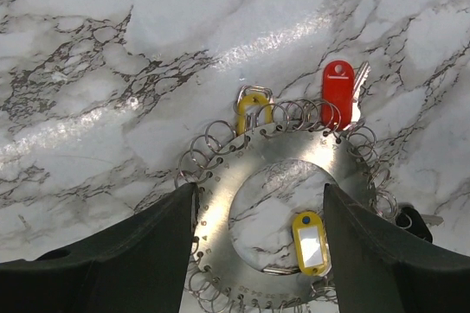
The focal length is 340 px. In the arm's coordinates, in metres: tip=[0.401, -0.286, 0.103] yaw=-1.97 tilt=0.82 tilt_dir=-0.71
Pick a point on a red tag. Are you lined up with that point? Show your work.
Red tag: at (338, 81)
Where the gripper would land if it went straight down: (228, 164)
Error right in the picture: about 0.078 m
Error up in the picture: about 0.056 m
Picture right, in the arm's axes = (cos(yaw), sin(yaw)) = (cos(-1.97), sin(-1.97)) = (-0.389, -0.921)
Picture up, in the arm's axes = (-sin(yaw), cos(yaw)) = (0.921, -0.389)
Move = error right * picture right + error up * picture up = 0.078 * (-0.389, -0.921) + 0.056 * (0.921, -0.389) = (0.021, -0.094) m
Target = tip + move = (0.401, -0.286) + (0.021, -0.094) = (0.422, -0.380) m
Length of the move = sqrt(0.021^2 + (-0.094)^2) = 0.096 m
Lined up (within 0.02 m)? 0.096 >= 0.02, so no
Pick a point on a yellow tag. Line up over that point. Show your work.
Yellow tag: at (309, 235)
Where the gripper would land if it went straight down: (228, 164)
Error right in the picture: about 0.057 m
Error up in the picture: about -0.054 m
Picture right, in the arm's axes = (cos(yaw), sin(yaw)) = (cos(-1.97), sin(-1.97)) = (-0.389, -0.921)
Picture up, in the arm's axes = (-sin(yaw), cos(yaw)) = (0.921, -0.389)
Move = error right * picture right + error up * picture up = 0.057 * (-0.389, -0.921) + (-0.054) * (0.921, -0.389) = (-0.072, -0.031) m
Target = tip + move = (0.401, -0.286) + (-0.072, -0.031) = (0.329, -0.317) m
Length of the move = sqrt((-0.072)^2 + (-0.031)^2) = 0.078 m
Lined up before the move (within 0.02 m)? 0.078 >= 0.02, so no
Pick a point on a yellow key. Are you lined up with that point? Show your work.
Yellow key: at (251, 100)
Where the gripper would land if it went straight down: (228, 164)
Error right in the picture: about 0.016 m
Error up in the picture: about 0.042 m
Picture right, in the arm's axes = (cos(yaw), sin(yaw)) = (cos(-1.97), sin(-1.97)) = (-0.389, -0.921)
Picture up, in the arm's axes = (-sin(yaw), cos(yaw)) = (0.921, -0.389)
Move = error right * picture right + error up * picture up = 0.016 * (-0.389, -0.921) + 0.042 * (0.921, -0.389) = (0.032, -0.031) m
Target = tip + move = (0.401, -0.286) + (0.032, -0.031) = (0.433, -0.317) m
Length of the move = sqrt(0.032^2 + (-0.031)^2) = 0.045 m
Lined up (within 0.02 m)? 0.045 >= 0.02, so no
